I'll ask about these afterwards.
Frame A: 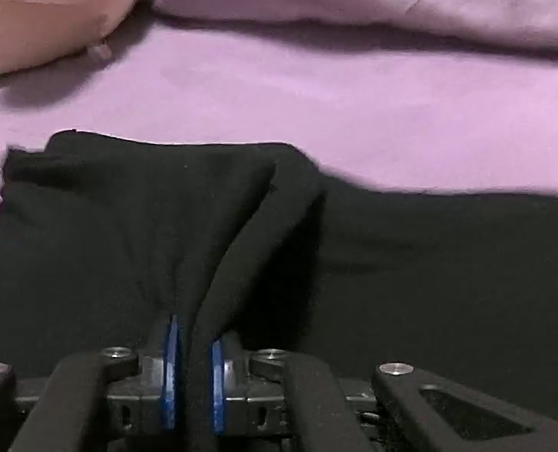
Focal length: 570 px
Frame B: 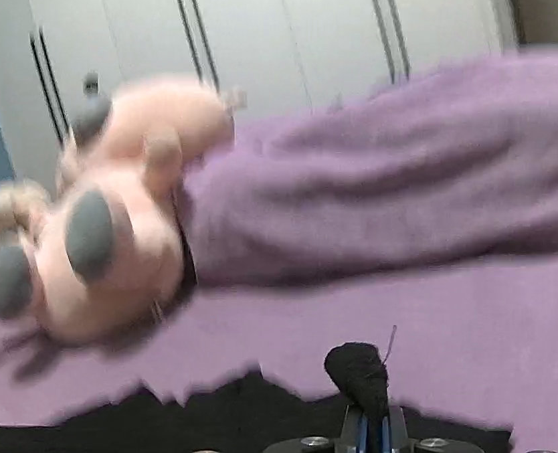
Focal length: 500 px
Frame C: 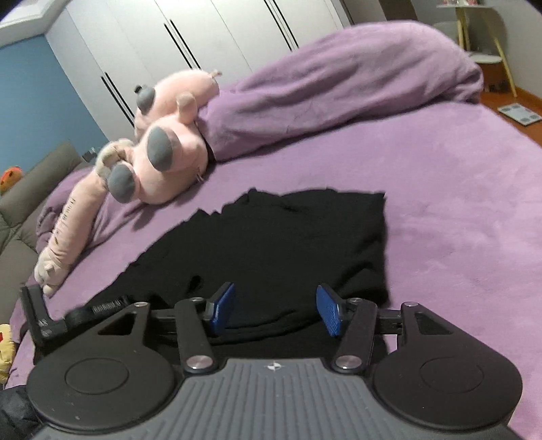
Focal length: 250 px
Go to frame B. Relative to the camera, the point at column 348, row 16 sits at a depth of 192.5 cm.
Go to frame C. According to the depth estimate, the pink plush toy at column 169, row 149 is 50.0 cm from the camera.
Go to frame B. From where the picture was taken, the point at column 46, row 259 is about 63.8 cm away.
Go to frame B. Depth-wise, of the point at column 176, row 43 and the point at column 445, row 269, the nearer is the point at column 445, row 269.
